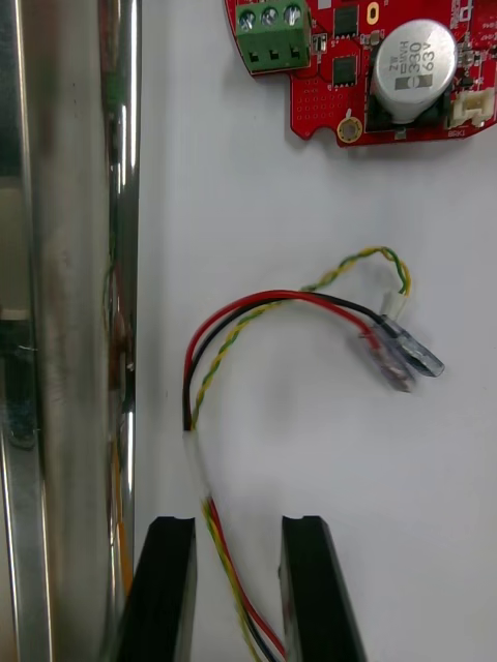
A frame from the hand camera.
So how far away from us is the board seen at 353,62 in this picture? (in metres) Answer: approximately 0.097 metres
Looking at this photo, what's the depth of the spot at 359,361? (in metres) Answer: approximately 0.121 metres
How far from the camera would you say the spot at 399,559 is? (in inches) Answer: approximately 5.3 inches
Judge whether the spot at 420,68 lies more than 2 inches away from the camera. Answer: yes
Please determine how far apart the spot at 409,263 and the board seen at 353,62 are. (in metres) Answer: approximately 0.052 metres
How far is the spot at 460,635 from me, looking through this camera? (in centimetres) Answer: approximately 14.0 centimetres
